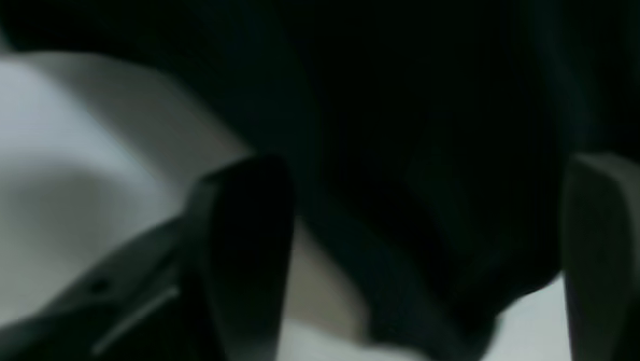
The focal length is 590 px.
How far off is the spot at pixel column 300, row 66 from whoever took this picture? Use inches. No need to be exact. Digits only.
7
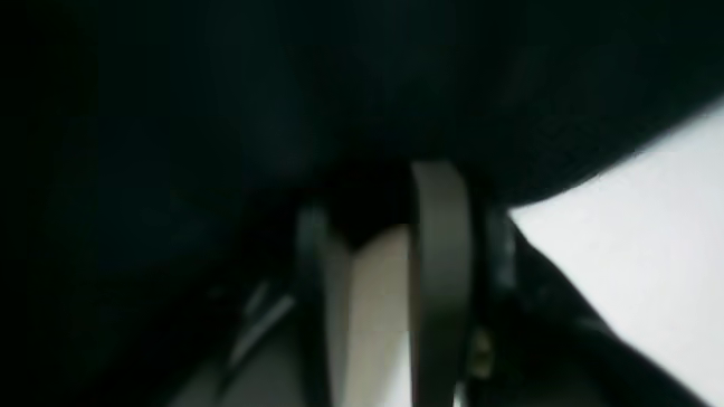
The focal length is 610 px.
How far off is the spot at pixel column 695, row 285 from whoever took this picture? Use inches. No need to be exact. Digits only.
5
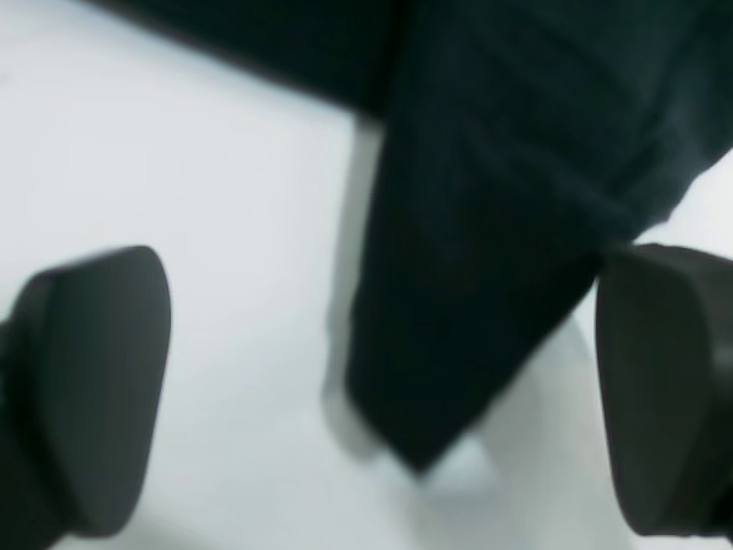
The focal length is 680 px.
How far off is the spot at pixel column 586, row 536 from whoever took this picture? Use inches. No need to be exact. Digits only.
5
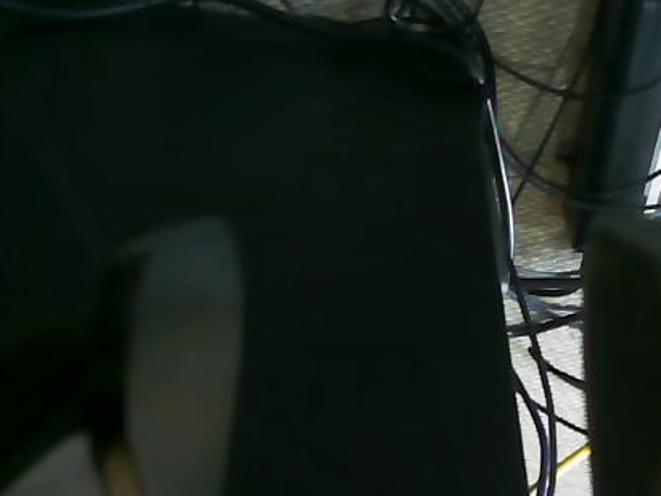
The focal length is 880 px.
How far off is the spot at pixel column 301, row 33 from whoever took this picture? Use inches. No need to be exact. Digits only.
18
